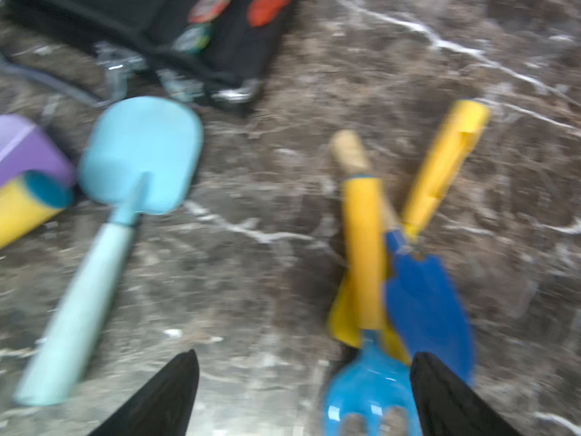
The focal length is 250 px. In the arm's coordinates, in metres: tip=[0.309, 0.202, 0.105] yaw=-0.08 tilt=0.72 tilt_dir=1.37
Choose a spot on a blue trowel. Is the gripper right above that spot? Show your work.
Blue trowel: at (425, 299)
Where the gripper would land: (289, 325)
Error right in the picture ≈ 0.105 m
Error up in the picture ≈ 0.019 m
Picture right, in the arm's axes = (cos(yaw), sin(yaw)) = (cos(-0.08), sin(-0.08)) = (0.997, -0.080)
Picture up, in the arm's axes = (-sin(yaw), cos(yaw)) = (0.080, 0.997)
Move = error right × picture right + error up × picture up = 0.105 × (0.997, -0.080) + 0.019 × (0.080, 0.997) = (0.106, 0.011) m
Target = tip + move = (0.309, 0.202) + (0.106, 0.011) = (0.415, 0.213) m
Length of the move = √(0.106² + 0.011²) = 0.107 m
Lined up (within 0.02 m)? 0.107 ≥ 0.02, so no
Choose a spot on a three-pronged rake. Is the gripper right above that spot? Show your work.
Three-pronged rake: at (369, 391)
Where the gripper would land: (289, 325)
Error right in the picture ≈ 0.056 m
Error up in the picture ≈ -0.040 m
Picture right, in the arm's axes = (cos(yaw), sin(yaw)) = (cos(-0.08), sin(-0.08)) = (0.997, -0.080)
Picture up, in the arm's axes = (-sin(yaw), cos(yaw)) = (0.080, 0.997)
Move = error right × picture right + error up × picture up = 0.056 × (0.997, -0.080) + (-0.040) × (0.080, 0.997) = (0.053, -0.044) m
Target = tip + move = (0.309, 0.202) + (0.053, -0.044) = (0.362, 0.158) m
Length of the move = √(0.053² + (-0.044)²) = 0.069 m
Lined up (within 0.02 m)? 0.069 ≥ 0.02, so no
